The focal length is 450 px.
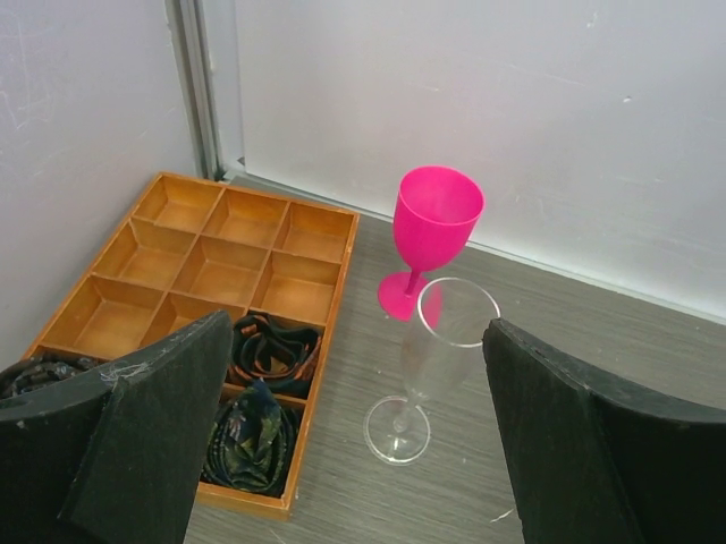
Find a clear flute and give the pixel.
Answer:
(438,340)

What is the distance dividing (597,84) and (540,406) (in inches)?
17.97

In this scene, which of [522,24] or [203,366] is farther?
[522,24]

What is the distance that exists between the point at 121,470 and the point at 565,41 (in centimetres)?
50.0

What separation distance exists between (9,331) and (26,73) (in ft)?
0.773

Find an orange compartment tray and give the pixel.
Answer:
(216, 255)

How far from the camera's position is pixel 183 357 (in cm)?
10.9

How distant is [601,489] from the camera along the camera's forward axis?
77 mm

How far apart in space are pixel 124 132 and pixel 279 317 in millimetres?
272

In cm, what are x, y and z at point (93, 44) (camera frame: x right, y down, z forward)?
(-25.1, -21.4, 40.9)

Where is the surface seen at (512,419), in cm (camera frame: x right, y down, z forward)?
(4.1, 4.0, 12.2)

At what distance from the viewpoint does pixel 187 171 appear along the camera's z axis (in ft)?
2.081

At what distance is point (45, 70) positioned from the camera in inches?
14.67

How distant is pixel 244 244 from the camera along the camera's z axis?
1.659 feet

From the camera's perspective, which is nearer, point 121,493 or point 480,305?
point 121,493

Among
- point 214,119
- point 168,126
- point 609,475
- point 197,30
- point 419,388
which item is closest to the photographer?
point 609,475

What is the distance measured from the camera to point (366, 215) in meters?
0.633

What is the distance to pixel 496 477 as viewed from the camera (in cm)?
42.3

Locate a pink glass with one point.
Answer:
(435,221)

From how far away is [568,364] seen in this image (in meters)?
0.101
